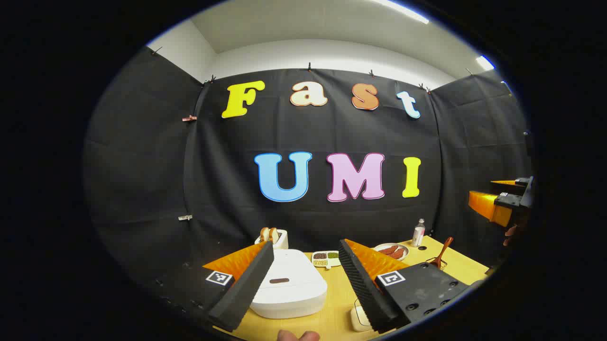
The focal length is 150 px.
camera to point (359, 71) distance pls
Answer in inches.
33.1
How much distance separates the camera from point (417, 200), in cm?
77.3
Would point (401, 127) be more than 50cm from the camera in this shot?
Yes.
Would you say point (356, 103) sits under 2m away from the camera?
Yes.
